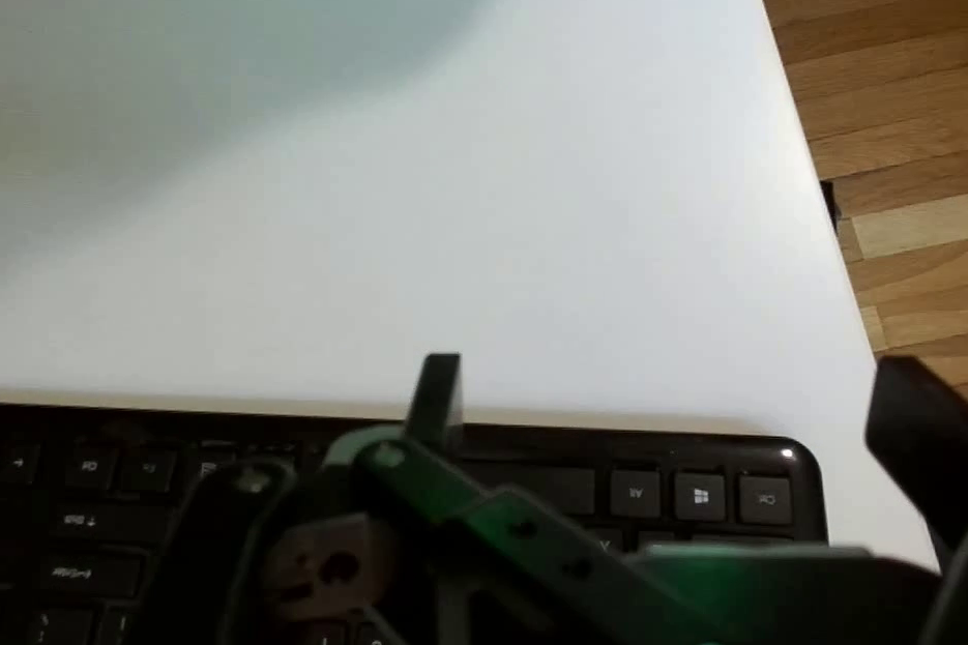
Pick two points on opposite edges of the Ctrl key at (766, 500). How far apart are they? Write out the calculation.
Physical span ≈ 1.9 cm
Edge pixels: (738, 500), (791, 500)
Apparent span = 791 - 738 = 53 px
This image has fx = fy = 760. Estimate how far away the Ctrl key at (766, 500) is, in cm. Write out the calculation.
Distance = focal length * physical span / apparent span = 760 * 1.9 / 53 = 27.2 cm
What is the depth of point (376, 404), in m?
0.315
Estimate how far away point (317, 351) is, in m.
0.322
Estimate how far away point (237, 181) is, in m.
0.344
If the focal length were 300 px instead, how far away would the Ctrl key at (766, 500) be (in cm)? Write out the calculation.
Distance = focal length * physical span / apparent span = 300 * 1.9 / 53 = 10.8 cm
